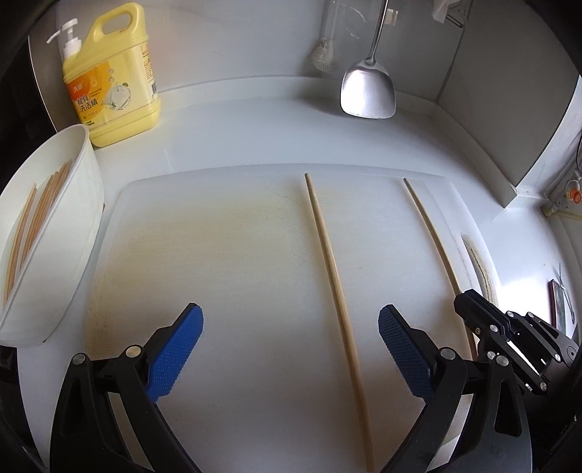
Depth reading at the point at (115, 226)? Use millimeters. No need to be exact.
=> 161 mm
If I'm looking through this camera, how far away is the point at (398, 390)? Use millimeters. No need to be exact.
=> 112 mm
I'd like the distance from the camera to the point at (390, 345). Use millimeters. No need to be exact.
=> 92 mm
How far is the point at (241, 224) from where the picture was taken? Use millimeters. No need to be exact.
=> 169 mm
